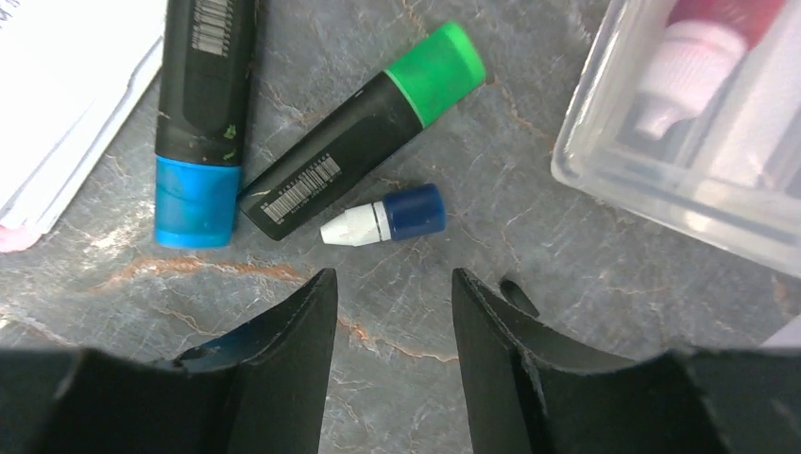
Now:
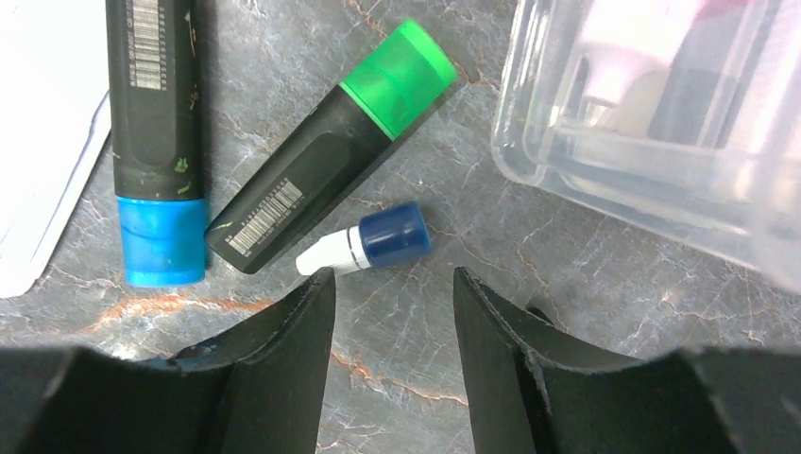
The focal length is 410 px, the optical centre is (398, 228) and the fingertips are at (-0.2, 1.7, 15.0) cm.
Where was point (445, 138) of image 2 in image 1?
[459, 130]
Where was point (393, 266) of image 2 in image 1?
[402, 240]
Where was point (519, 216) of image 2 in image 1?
[507, 202]
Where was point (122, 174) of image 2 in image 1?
[169, 135]
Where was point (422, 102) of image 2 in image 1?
[453, 97]
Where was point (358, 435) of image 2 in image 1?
[348, 389]
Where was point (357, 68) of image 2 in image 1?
[400, 58]
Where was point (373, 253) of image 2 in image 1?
[397, 227]
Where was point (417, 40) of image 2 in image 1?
[459, 42]
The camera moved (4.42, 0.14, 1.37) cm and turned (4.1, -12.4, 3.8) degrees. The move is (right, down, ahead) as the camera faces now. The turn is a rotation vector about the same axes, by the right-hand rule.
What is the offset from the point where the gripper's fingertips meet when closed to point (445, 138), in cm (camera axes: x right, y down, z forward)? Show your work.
In image 1: (459, 130)
Lens distortion: small
Corrected for the turn = (459, 130) rotated by (-4.1, 12.4, -3.8) degrees = (546, 149)
Disparity in x = 546 − 445 = 101 px
Pixels from centre = 546 − 398 = 148 px
Depth = (focal length × move right − pixels from centre × move ahead) / disparity = (410 × 4.42 − 148 × 1.37) / 101 = (1812.2 − 202.76) / 101 = 1609.44 / 101 = 15.9 cm
Right of the camera = (x − centre x) × depth / focal length = (445 − 398) × 15.9 / 410 = 1.8 cm
Down from the camera = (y − centre y) × depth / focal length = (138 − 228) × 15.9 / 410 = -3.5 cm
Offset = (right, down, depth) − fingertips = (1.8, -3.5, 15.9) − (-0.2, 1.7, 15.0) = (2.0, -5.2, 0.9) cm
If I closed now, would that point be between the fingertips? no
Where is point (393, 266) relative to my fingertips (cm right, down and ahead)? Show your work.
In image 1: (402, 240)
Lens distortion: small
Corrected for the turn = (402, 240) rotated by (-4.1, 12.4, -3.8) degrees = (494, 267)
Disparity in x = 494 − 393 = 101 px
Pixels from centre = 494 − 398 = 96 px
Depth = (focal length × move right − pixels from centre × move ahead) / disparity = (410 × 4.42 − 96 × 1.37) / 101 = (1812.2 − 131.52) / 101 = 1680.68 / 101 = 16.6 cm
Right of the camera = (x − centre x) × depth / focal length = (393 − 398) × 16.6 / 410 = -0.2 cm
Down from the camera = (y − centre y) × depth / focal length = (266 − 228) × 16.6 / 410 = 1.5 cm
Offset = (right, down, depth) − fingertips = (-0.2, 1.5, 16.6) − (-0.2, 1.7, 15.0) = (0.0, -0.2, 1.6) cm
If I closed now, would that point be between the fingertips? maybe
